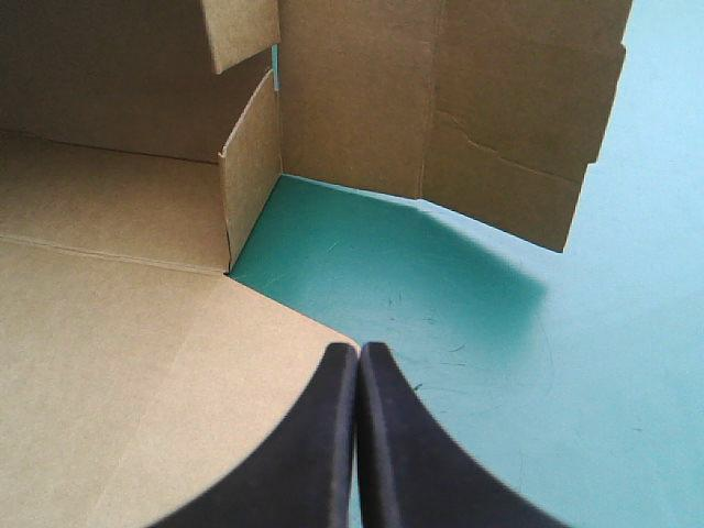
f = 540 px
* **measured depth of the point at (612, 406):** 26.3 cm.
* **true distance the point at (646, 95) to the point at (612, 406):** 29.7 cm.
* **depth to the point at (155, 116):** 37.7 cm.
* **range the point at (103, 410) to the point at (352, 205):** 19.1 cm.
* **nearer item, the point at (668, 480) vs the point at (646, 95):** The point at (668, 480).
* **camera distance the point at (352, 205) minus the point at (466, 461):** 29.2 cm.
